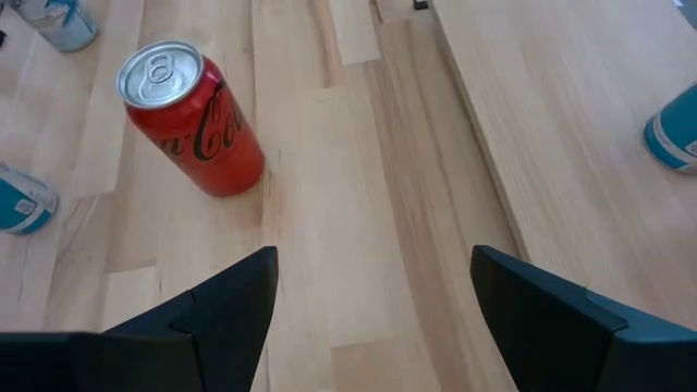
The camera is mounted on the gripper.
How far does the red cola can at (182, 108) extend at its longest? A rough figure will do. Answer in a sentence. At its longest, the red cola can at (182, 108) measures roughly 13 centimetres.
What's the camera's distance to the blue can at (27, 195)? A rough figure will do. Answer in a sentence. The camera sees the blue can at (27, 195) at a depth of 30 centimetres.
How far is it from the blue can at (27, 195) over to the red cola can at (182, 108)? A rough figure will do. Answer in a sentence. The blue can at (27, 195) and the red cola can at (182, 108) are 20 centimetres apart.
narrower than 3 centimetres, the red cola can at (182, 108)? no
